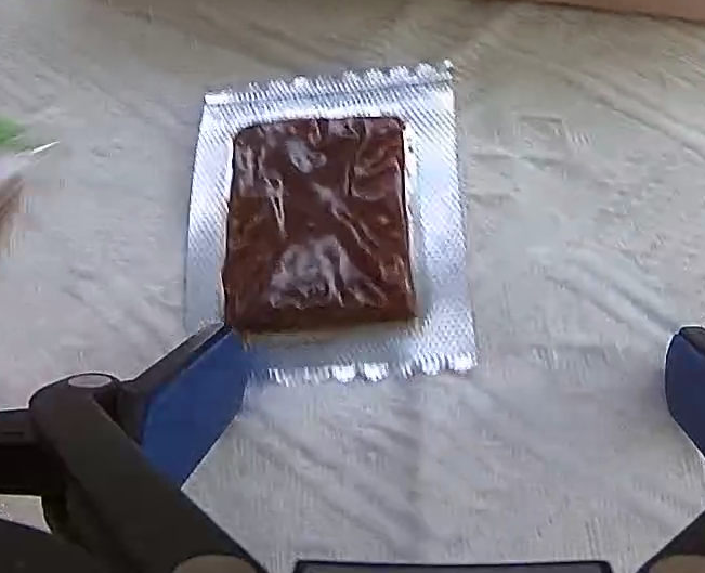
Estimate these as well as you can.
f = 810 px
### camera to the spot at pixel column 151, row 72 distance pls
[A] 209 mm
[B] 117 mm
[A] 209 mm

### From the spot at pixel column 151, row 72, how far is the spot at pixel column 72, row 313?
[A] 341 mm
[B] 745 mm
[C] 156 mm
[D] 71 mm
[D] 71 mm

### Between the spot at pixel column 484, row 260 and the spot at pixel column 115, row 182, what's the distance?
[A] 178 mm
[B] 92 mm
[B] 92 mm

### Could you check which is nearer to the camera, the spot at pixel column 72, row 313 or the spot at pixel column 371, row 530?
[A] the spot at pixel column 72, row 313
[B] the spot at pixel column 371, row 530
[B] the spot at pixel column 371, row 530

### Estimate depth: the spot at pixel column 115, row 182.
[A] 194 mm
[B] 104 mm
[A] 194 mm

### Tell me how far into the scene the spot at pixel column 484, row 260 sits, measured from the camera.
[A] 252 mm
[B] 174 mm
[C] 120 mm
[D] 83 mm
[B] 174 mm

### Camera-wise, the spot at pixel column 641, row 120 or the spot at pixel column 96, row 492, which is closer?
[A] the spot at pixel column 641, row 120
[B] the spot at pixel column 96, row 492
[B] the spot at pixel column 96, row 492

